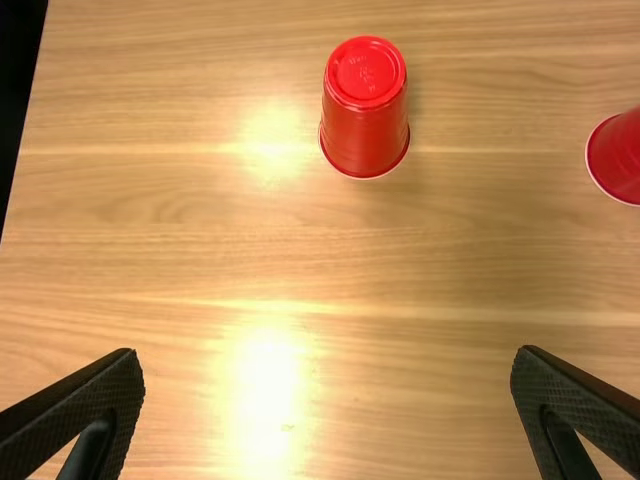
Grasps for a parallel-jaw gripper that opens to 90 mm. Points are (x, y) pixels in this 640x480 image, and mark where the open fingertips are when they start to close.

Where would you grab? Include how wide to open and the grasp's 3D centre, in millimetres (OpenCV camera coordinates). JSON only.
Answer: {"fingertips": [[311, 105], [416, 105]], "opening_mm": 86, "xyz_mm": [33, -110, 324]}

